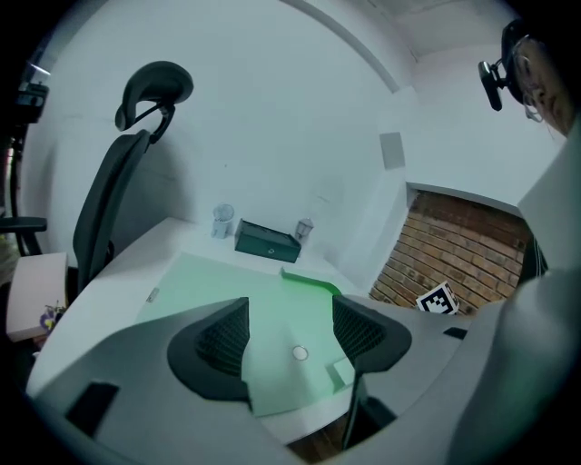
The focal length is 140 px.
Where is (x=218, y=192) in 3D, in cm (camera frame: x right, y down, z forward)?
(-27.7, -14.7, 47.6)

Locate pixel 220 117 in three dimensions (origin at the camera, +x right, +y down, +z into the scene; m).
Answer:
(-0.260, -0.414, 0.383)

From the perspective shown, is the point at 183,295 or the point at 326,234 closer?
the point at 183,295

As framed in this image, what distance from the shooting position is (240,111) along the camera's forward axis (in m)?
0.401

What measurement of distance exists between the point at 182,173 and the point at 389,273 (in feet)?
3.942

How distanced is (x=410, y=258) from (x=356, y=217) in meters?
0.431

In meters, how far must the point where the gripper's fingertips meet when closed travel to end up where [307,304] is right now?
0.248

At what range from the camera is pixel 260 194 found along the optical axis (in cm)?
54.3

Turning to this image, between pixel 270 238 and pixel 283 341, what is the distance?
35.2cm

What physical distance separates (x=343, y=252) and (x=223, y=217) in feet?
2.362

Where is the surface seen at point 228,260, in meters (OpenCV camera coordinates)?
(-0.180, 0.085, 0.368)

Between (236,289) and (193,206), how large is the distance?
37.9cm

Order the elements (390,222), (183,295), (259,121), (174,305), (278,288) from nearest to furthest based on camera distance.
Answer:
(174,305), (183,295), (278,288), (259,121), (390,222)

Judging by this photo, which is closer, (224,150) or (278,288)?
(278,288)

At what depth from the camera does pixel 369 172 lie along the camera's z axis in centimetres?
72.8

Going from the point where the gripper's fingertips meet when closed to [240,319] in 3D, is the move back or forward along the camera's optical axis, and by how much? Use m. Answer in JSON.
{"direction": "back", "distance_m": 0.035}

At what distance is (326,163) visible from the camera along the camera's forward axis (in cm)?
60.8

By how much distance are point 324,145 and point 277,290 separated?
63.4 centimetres

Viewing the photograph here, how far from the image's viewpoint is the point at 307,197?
2.061 ft

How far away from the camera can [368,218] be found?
794 mm

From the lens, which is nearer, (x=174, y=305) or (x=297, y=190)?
(x=174, y=305)

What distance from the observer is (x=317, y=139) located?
0.554m

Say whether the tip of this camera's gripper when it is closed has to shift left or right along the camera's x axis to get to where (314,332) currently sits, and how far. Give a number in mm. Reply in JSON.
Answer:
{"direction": "right", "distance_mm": 38}

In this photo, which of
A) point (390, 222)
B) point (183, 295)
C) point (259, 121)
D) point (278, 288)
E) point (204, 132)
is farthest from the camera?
point (390, 222)

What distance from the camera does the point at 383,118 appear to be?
2.119 feet

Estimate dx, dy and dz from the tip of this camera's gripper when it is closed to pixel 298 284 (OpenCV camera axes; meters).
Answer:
(0.013, 0.110, 0.286)

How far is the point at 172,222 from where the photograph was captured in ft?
1.327
